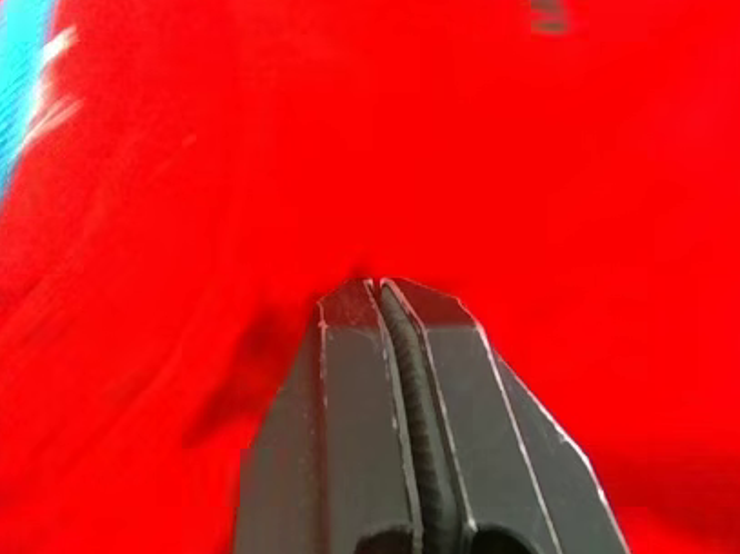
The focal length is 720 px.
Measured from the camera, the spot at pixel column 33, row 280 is 8.7 centimetres away.
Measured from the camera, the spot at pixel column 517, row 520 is 6.0 centimetres away.
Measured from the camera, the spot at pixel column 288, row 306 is 9.2 centimetres away.
